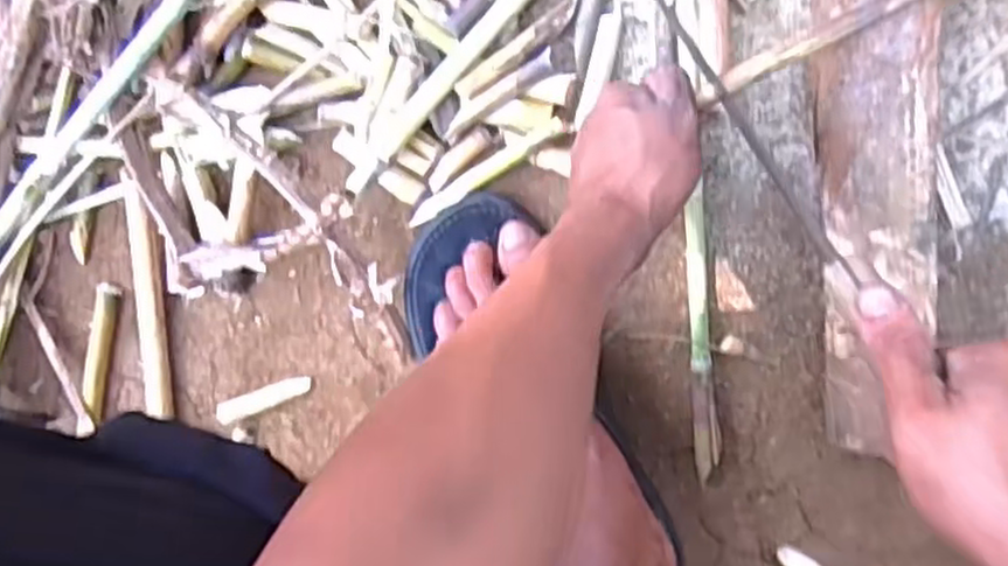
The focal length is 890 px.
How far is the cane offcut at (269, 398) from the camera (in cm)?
61.0
